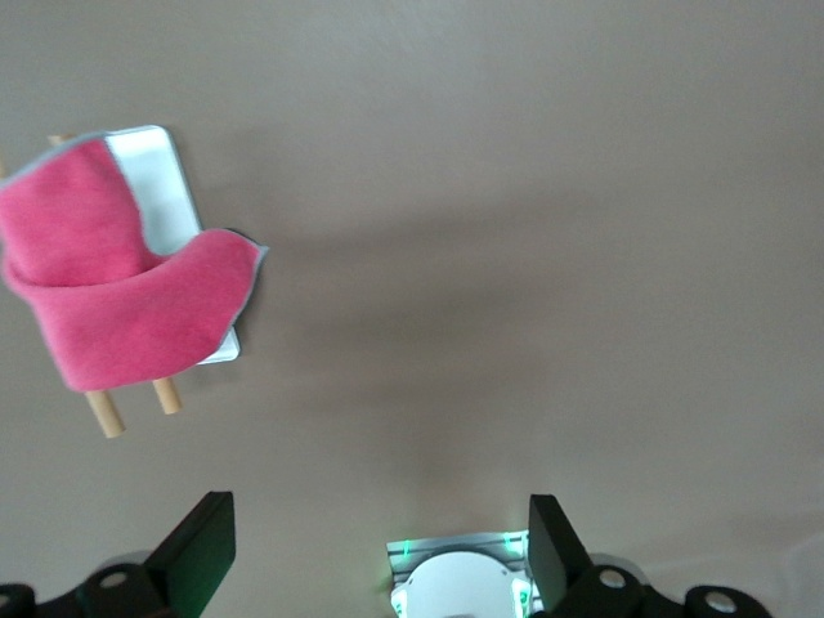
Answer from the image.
From the point of view of a person staring straight into this camera, is the cloth at (x=126, y=314) toward their right or left? Answer: right
After mirroring the image top-to-bottom, is the cloth at (x=126, y=314) on the left or right side? Answer: left
To back away from the small white tray at (x=144, y=151), should the gripper move toward the right or left side of the image? Answer: right
